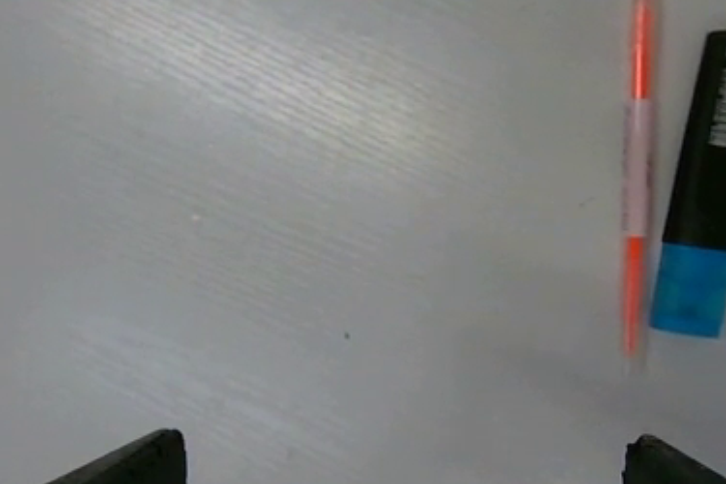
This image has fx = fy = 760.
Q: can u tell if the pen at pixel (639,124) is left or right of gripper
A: Right
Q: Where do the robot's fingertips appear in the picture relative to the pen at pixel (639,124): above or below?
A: Below
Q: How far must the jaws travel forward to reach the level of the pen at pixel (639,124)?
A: 15.8 cm
